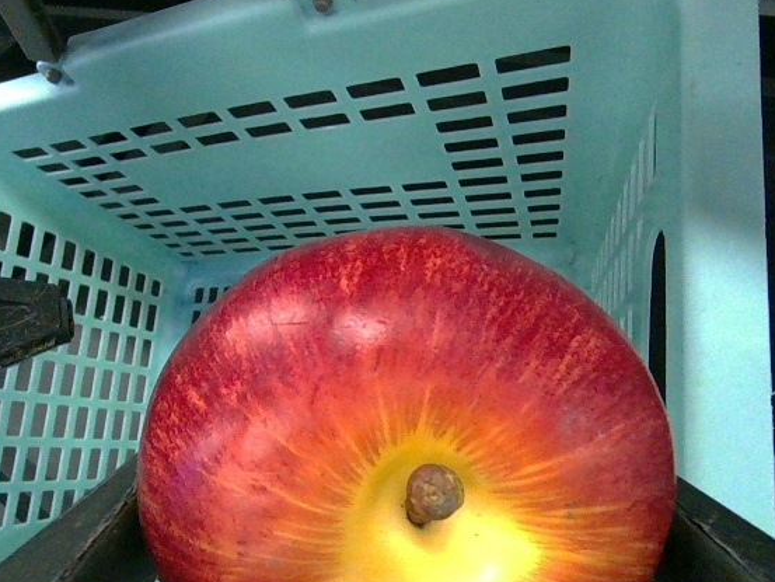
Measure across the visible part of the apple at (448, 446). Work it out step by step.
Actual span ≈ 6.9 cm
Endpoints: (142, 446), (671, 446)
Span in the image = 671 − 142 = 529 px
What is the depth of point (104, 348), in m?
0.38
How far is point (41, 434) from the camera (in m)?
0.34
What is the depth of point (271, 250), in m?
0.40
